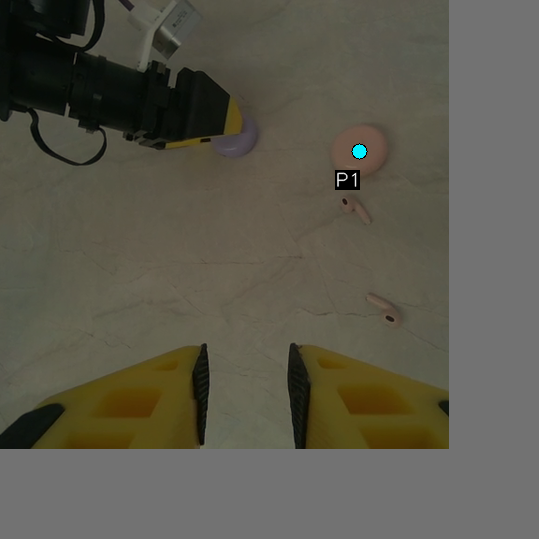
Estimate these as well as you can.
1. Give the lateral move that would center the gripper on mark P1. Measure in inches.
4.0in to the right or so.
